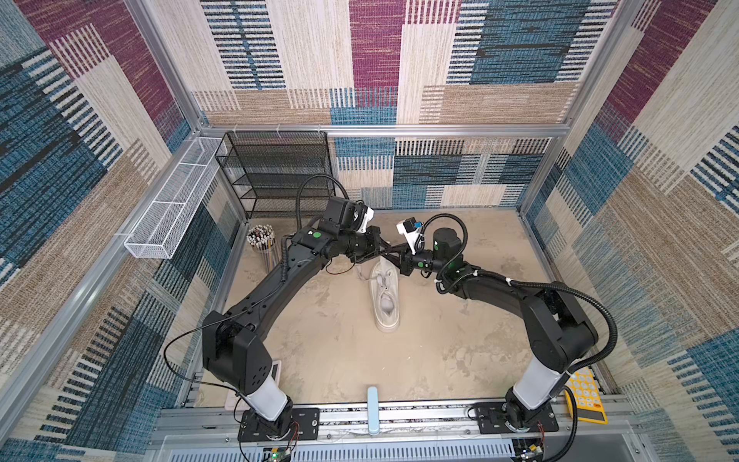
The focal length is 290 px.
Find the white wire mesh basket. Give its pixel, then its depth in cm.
(161, 225), 73.0 cm
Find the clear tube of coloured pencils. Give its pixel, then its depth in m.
(258, 236), 0.906 m
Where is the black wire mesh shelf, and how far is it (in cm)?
(268, 171), 109.9 cm
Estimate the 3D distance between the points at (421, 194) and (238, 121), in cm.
71.9
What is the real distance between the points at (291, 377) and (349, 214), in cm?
51.7
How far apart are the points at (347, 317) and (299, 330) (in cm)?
15.3
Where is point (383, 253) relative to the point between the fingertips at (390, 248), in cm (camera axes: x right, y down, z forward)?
-2.0, 1.0, -4.2
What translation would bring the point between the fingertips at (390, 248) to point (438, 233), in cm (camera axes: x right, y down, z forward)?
11.6, -4.0, -5.4
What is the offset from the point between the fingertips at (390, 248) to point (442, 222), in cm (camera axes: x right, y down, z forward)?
13.0, -6.6, -4.3
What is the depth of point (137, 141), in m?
0.710
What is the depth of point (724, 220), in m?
0.546
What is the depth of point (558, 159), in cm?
103.1
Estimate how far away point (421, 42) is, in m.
0.777
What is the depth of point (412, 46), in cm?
78.1
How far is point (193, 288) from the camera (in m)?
0.911
